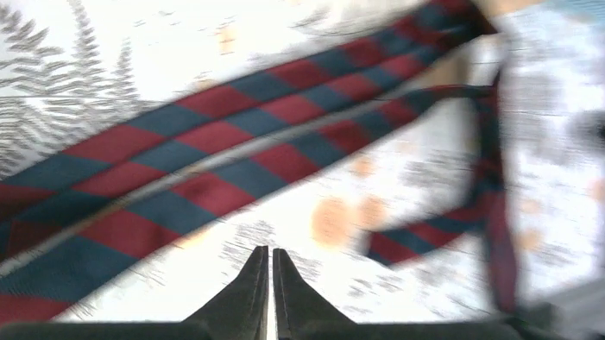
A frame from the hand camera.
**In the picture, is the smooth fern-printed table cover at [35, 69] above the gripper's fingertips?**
yes

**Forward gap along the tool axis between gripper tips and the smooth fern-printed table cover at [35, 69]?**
0.084 metres

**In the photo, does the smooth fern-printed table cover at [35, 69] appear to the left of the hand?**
yes

